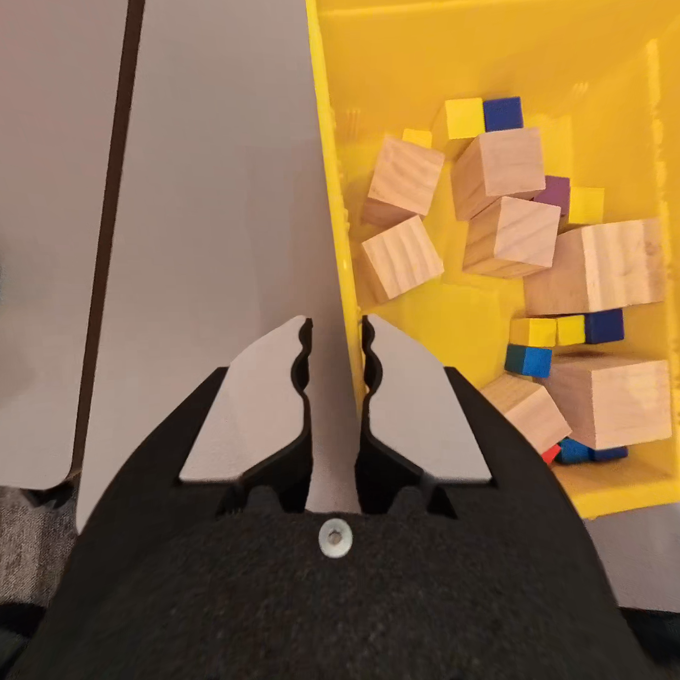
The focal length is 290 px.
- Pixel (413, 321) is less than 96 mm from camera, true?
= No.
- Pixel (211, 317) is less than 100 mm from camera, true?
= No.
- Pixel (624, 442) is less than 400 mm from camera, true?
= Yes.
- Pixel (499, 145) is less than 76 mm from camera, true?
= No.
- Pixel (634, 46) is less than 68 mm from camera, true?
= No.
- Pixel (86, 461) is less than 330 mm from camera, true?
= Yes.
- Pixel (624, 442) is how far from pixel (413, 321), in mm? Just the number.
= 150
